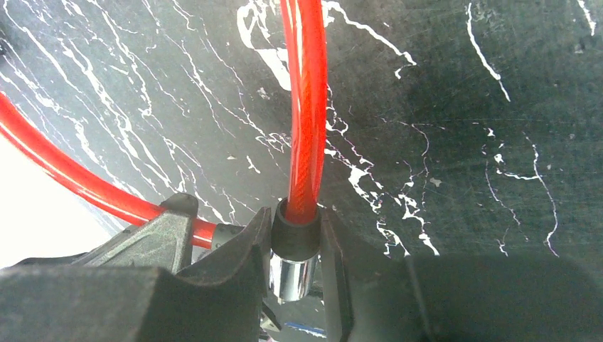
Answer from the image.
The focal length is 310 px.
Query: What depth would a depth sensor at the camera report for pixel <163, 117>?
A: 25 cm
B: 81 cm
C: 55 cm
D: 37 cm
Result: A
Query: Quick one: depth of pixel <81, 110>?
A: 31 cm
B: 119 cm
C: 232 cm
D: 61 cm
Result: A
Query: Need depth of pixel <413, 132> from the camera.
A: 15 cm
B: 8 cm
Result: A
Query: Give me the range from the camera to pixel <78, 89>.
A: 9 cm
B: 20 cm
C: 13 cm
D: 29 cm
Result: D
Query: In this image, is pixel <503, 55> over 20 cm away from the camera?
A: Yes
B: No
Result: B
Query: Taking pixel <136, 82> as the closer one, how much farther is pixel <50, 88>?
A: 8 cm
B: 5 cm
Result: A
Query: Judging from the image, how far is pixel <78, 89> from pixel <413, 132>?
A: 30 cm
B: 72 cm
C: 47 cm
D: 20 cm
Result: A
